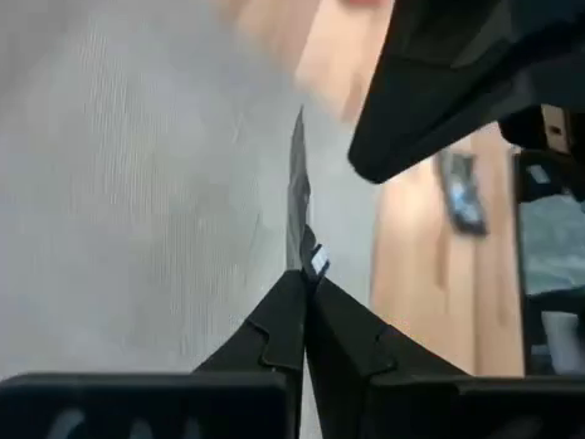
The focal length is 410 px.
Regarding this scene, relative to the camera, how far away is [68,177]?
14.1cm

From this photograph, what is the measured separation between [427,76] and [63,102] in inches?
5.03

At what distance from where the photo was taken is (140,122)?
169mm

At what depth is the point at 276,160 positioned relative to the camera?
8.80 inches

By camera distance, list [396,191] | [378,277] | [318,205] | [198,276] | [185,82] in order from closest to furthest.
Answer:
1. [198,276]
2. [185,82]
3. [318,205]
4. [378,277]
5. [396,191]

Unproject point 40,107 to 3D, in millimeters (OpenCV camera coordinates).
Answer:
(-91, -40, 141)

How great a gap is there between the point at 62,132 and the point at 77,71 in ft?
0.10

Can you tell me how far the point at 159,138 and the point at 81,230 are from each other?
0.05 m

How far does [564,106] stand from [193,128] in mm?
144

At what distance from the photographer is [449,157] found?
406 millimetres

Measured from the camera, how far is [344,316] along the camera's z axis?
0.262 ft

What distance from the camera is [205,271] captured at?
6.74 inches

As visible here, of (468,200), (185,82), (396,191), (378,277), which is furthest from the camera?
(468,200)

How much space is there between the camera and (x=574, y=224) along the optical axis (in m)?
1.67

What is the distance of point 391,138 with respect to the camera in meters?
0.12

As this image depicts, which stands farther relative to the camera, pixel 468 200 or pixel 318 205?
pixel 468 200

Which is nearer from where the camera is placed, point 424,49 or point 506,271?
point 424,49

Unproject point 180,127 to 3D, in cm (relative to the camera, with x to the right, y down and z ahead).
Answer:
(-5.1, -4.2, 18.4)

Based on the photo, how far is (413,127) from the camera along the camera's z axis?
12.3 cm

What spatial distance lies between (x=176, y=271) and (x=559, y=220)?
1926 mm

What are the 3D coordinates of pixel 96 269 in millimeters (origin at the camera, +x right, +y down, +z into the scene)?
(-69, 18, 139)

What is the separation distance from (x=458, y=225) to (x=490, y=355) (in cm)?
11.4

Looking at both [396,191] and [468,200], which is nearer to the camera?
[396,191]
